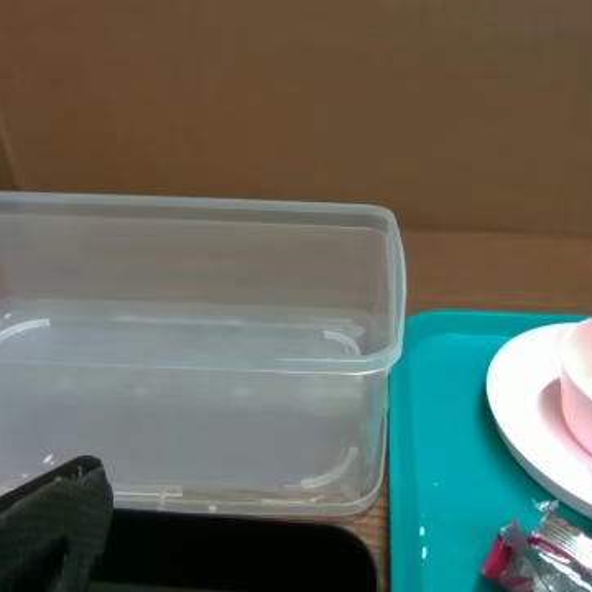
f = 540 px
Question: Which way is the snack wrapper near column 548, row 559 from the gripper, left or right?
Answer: Right

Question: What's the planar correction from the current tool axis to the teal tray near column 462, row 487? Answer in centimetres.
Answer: 5.2 centimetres to the right; 15.1 centimetres down

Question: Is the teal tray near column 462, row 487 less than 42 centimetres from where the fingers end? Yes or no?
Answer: Yes

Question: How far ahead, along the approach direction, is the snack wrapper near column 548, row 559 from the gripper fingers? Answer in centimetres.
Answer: 7.4 centimetres

